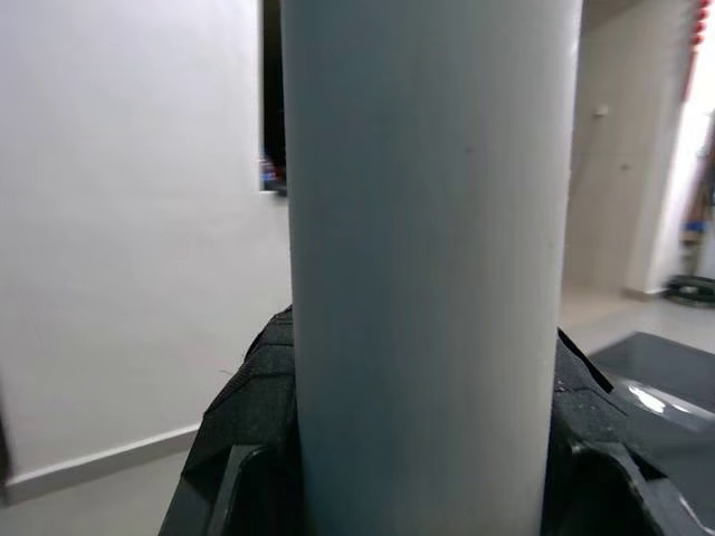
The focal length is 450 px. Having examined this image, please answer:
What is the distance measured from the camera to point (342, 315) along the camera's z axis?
0.056 metres

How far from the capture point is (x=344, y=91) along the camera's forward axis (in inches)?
2.21

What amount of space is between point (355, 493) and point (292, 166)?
44 millimetres

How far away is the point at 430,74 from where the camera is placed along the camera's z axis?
53 millimetres

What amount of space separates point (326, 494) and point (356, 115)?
0.050 metres

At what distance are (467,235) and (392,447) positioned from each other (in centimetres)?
2.8

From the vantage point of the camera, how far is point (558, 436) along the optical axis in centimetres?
6.1

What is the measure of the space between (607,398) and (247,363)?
0.181 ft

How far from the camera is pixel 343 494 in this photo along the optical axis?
0.059m

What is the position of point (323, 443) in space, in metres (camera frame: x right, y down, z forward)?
(-0.005, 0.024, 0.059)

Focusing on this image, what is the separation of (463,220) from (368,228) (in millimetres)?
12

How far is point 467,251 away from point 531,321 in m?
0.012

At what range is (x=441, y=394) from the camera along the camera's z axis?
2.14 inches

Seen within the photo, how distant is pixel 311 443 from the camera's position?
2.39 inches

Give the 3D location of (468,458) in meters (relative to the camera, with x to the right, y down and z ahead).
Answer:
(0.013, 0.024, 0.056)

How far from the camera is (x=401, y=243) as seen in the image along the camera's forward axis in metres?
0.055

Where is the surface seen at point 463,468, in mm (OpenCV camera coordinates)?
(13, 26, 56)

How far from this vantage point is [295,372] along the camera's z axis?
0.226 ft
